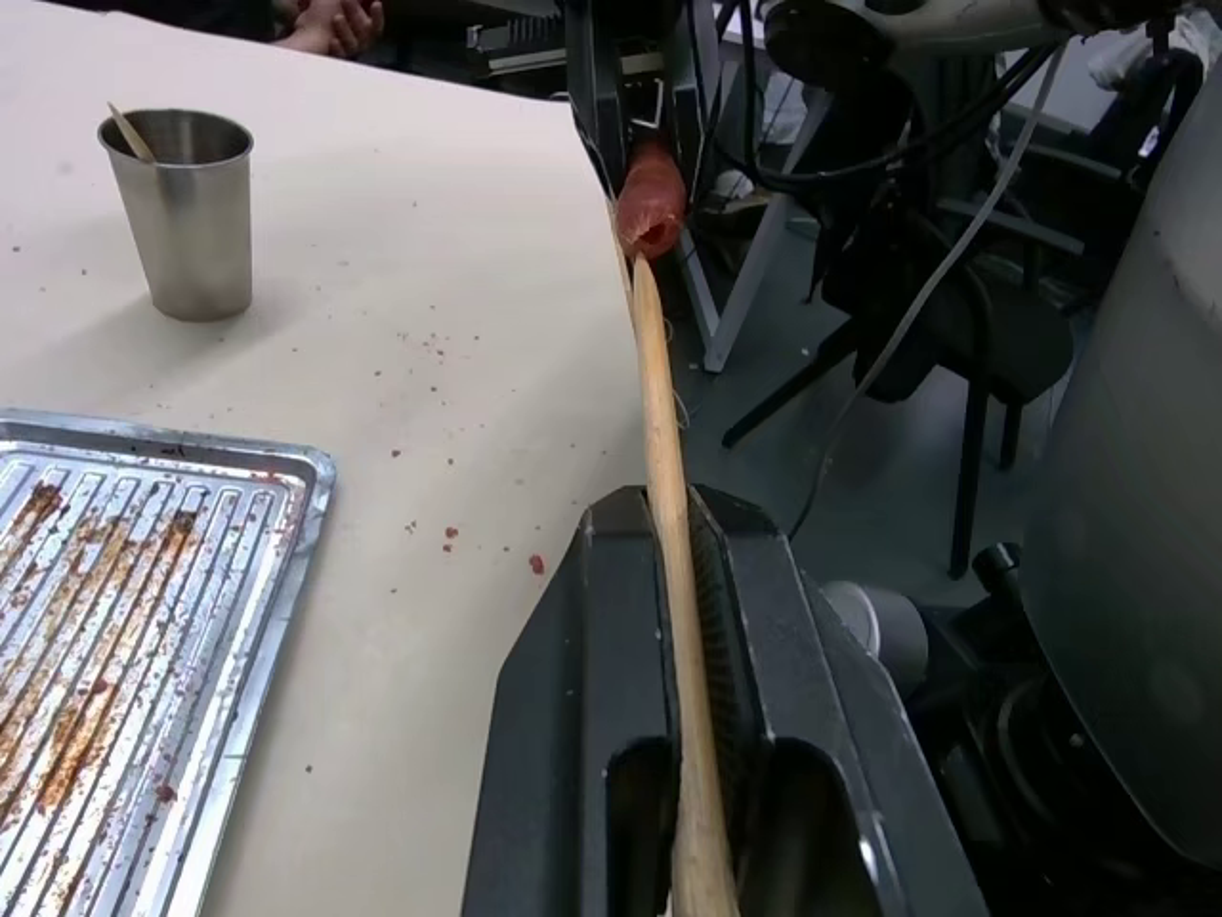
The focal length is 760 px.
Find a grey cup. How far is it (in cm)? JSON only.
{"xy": [184, 201], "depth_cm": 33.0}
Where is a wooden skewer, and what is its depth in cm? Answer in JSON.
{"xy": [701, 879], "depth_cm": 6.4}
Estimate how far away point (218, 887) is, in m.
0.203
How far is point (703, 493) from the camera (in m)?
0.089
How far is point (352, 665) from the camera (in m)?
0.258
